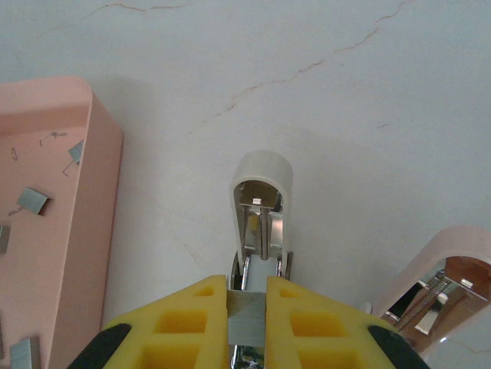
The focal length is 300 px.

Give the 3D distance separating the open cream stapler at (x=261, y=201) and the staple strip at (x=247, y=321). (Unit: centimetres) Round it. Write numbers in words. four centimetres
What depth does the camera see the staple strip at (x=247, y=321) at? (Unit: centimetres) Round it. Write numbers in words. ten centimetres
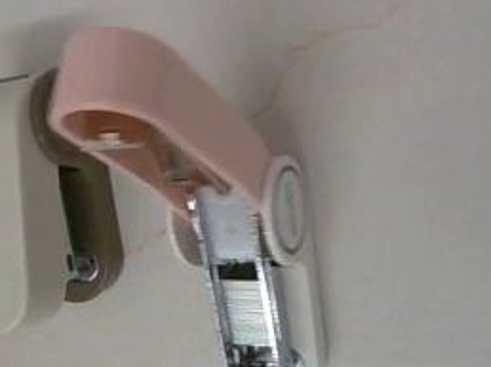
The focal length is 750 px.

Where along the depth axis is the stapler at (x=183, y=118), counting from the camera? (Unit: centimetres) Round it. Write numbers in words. fourteen centimetres
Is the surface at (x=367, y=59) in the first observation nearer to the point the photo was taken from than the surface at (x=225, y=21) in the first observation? yes
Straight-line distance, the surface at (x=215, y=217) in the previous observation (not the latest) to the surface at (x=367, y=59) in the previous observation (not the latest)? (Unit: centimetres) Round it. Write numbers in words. fourteen centimetres
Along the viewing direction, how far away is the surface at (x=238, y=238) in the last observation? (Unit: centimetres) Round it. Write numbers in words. eighteen centimetres
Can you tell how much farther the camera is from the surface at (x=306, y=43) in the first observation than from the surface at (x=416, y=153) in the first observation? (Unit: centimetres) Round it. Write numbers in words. four centimetres
